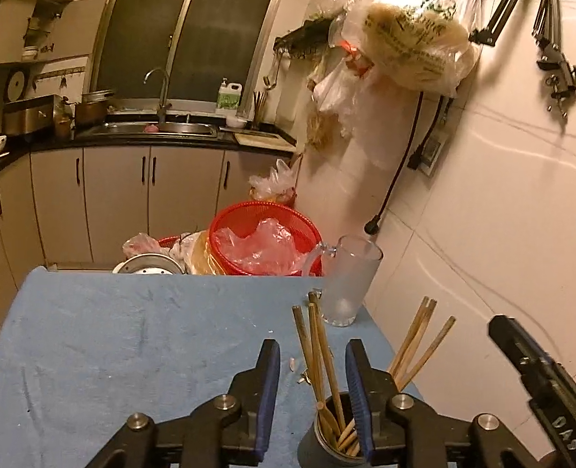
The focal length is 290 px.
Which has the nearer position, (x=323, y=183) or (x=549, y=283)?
(x=549, y=283)

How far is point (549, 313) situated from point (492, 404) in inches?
7.46

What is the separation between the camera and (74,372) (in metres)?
0.284

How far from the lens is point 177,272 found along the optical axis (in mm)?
841

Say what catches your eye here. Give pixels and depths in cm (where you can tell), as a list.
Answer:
- blue cloth (123, 351): 34.2 cm
- red basket (264, 243): 75.1 cm
- dark cup (328, 451): 21.0 cm
- metal pot (151, 267)
- frosted glass mug (350, 281)
- wall (514, 101): 34.9 cm

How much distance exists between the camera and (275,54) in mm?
1596

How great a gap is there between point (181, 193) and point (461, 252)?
1.284 m

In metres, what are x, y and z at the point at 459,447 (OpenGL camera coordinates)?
(0.046, -0.056, -0.051)

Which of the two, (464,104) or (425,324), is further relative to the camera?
(464,104)

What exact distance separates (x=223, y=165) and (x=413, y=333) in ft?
4.219

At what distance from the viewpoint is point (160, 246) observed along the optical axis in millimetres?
874

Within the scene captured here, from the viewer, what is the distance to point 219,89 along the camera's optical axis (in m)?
1.678

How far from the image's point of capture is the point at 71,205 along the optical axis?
1.222 m

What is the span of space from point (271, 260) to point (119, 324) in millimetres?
424

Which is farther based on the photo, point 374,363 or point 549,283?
point 374,363

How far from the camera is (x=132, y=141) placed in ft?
3.905

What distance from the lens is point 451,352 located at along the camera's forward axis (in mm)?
451

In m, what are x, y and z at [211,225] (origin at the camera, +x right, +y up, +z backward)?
(-0.222, 0.028, -0.823)
